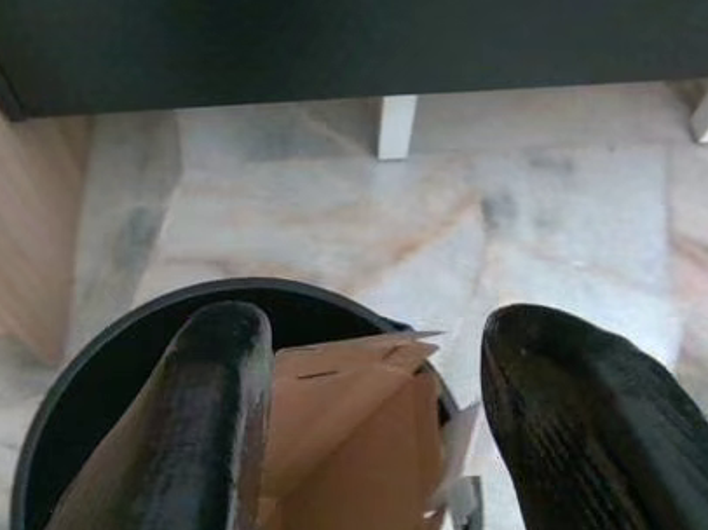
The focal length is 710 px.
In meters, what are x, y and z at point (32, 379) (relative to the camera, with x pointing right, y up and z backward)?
(-0.354, -0.125, -0.738)

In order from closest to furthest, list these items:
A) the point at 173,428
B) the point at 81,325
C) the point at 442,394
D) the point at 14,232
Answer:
the point at 173,428 < the point at 442,394 < the point at 14,232 < the point at 81,325

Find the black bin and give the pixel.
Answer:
(68,428)

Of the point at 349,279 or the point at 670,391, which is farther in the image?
the point at 349,279

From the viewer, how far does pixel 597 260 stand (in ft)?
2.786

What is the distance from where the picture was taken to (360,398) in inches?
18.27

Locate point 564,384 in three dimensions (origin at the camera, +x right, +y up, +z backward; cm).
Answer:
(2.2, -1.3, -7.7)

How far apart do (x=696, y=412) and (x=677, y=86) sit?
1001mm

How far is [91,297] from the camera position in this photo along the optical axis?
0.789 m

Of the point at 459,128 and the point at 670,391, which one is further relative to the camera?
the point at 459,128

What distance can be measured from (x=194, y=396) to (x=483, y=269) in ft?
2.578

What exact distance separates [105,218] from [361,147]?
332 millimetres

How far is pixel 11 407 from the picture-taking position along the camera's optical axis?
722 mm

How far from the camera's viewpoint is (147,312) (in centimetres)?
46.8

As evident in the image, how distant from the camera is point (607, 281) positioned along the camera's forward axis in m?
0.838

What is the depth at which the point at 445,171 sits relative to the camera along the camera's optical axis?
0.890 meters

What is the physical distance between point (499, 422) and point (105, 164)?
33.72 inches

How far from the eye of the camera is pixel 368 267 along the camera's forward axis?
82.9 cm
